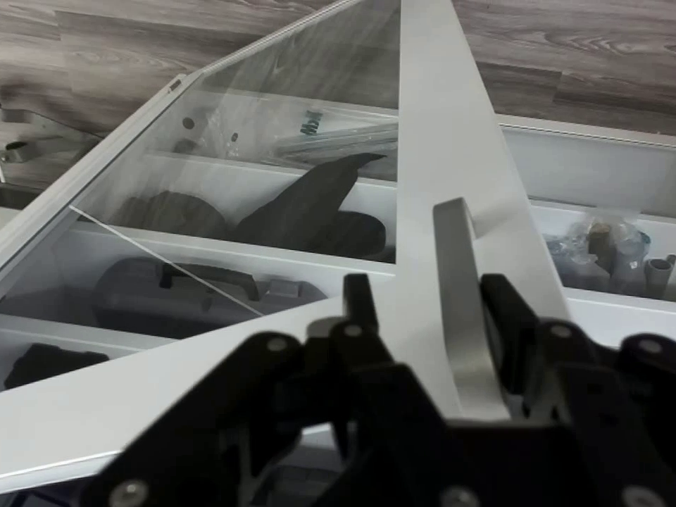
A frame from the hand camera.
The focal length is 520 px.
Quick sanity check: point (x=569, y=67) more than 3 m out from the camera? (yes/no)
no

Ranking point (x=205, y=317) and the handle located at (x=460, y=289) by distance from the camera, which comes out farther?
point (x=205, y=317)

